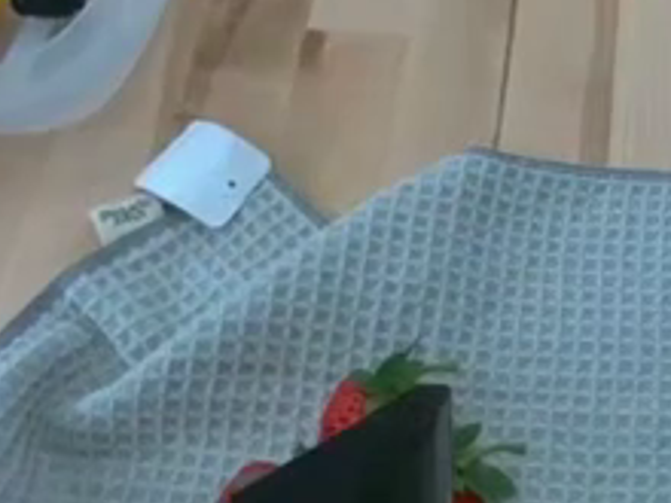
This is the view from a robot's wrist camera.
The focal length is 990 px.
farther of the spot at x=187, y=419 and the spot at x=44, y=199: the spot at x=44, y=199
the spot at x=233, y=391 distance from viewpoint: 35.0 centimetres
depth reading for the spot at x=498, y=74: 40.3 centimetres
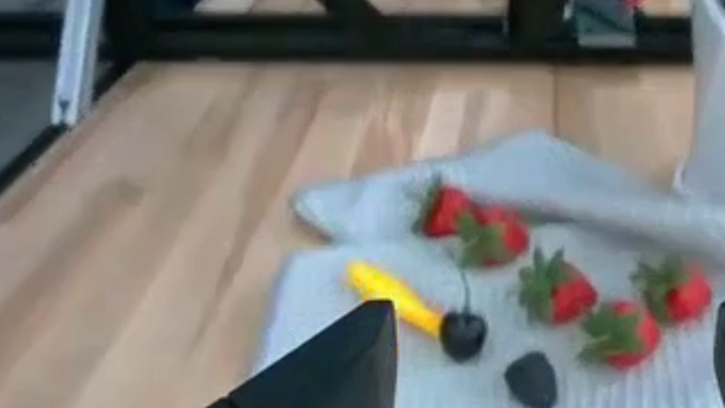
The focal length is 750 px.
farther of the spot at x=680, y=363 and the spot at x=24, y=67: the spot at x=24, y=67
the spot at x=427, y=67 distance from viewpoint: 65.1 centimetres
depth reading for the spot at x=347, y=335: 9.6 centimetres
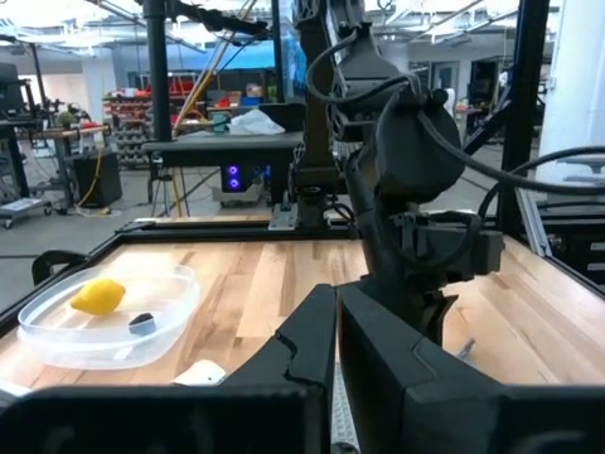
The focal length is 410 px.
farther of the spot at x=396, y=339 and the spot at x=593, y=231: the spot at x=593, y=231
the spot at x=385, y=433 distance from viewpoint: 6.5 centimetres
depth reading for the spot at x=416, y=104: 26.2 centimetres
